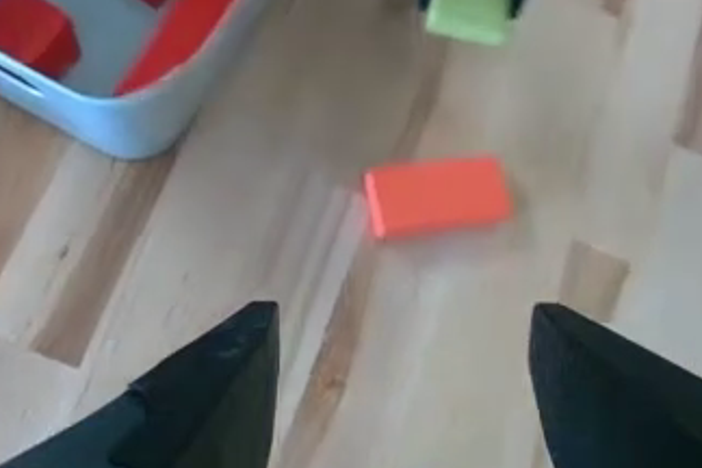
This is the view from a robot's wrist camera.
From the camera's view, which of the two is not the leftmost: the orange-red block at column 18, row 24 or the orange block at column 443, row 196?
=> the orange block
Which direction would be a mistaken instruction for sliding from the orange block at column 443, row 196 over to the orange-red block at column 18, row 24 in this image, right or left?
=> right
